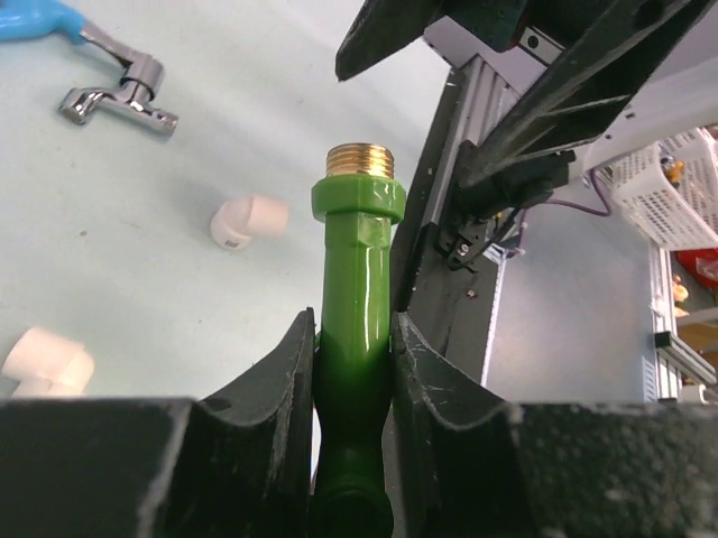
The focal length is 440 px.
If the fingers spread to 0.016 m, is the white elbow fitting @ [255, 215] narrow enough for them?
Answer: no
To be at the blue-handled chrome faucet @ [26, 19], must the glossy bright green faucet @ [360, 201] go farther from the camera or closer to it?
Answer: farther
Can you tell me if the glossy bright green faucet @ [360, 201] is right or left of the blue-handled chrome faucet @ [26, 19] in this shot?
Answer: right
